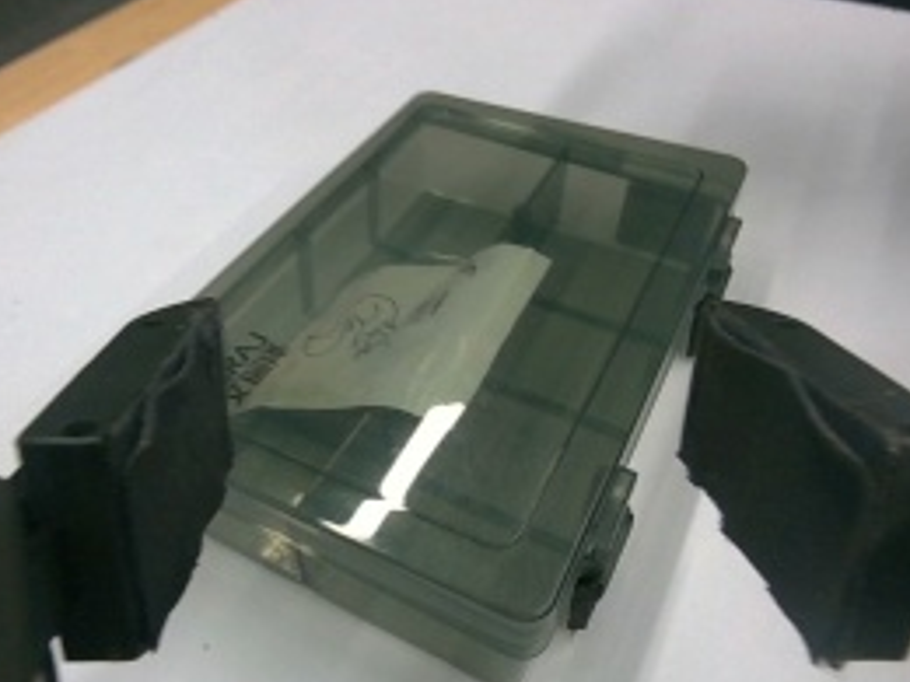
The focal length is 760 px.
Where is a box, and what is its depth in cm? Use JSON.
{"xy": [460, 302], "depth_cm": 23.0}
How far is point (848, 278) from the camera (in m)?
0.306
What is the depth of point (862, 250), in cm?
31.8
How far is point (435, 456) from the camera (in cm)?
24.7
